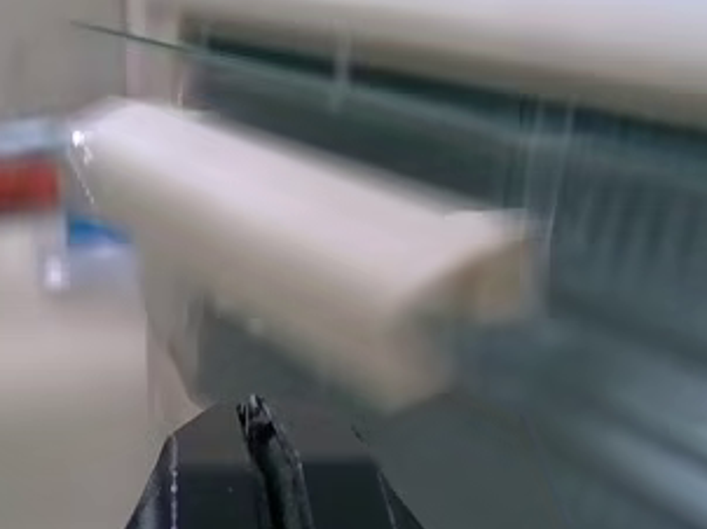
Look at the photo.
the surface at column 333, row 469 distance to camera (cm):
7
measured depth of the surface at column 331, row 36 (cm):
24
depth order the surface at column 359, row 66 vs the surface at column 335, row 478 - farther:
surface at column 359, row 66
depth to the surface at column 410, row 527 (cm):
7
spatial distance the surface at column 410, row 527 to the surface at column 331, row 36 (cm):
18
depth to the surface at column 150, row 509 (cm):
7
